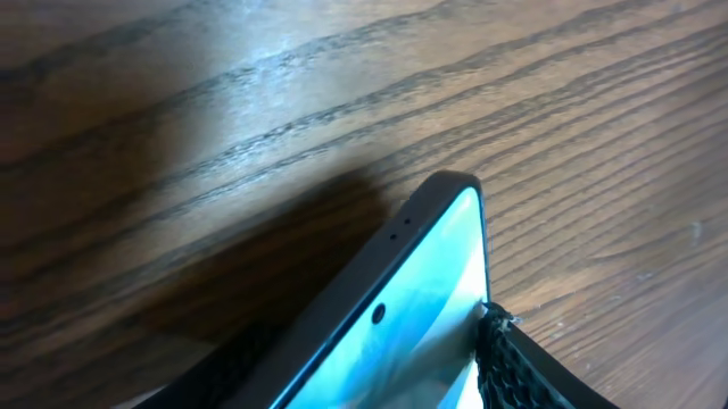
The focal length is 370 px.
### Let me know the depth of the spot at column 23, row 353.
It's 7.4cm away.

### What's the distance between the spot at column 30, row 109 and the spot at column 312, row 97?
Roughly 5.3cm in a straight line.

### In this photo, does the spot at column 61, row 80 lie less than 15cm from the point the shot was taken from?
yes

